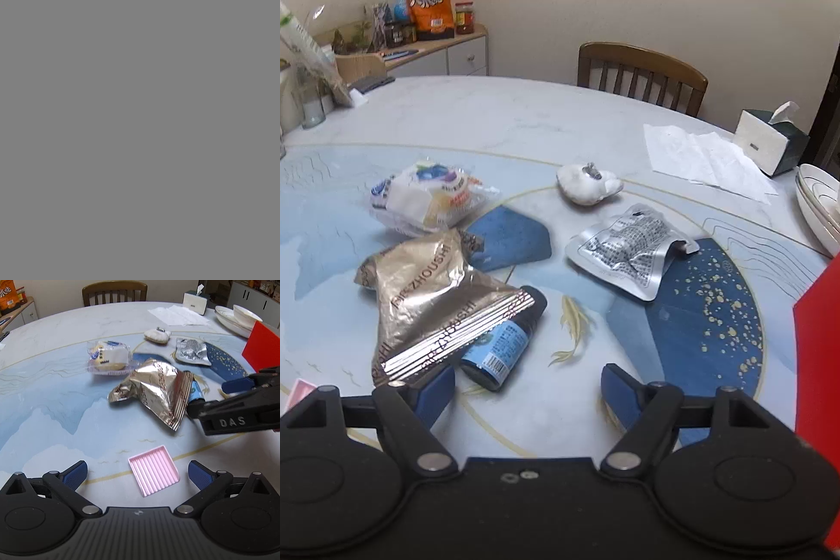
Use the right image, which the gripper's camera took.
| the spot at (382, 235) depth estimate | 0.234 m |
| viewer distance to the blue bottle at (501, 345) | 0.160 m |
| depth reading for the foil bag at (434, 306) | 0.156 m |
| depth to the spot at (315, 383) | 0.149 m |
| the spot at (678, 93)–the blue bottle at (501, 345) distance | 1.123 m |
| depth of the spot at (649, 67) | 0.904 m |
| the spot at (646, 140) distance to camera | 0.388 m |
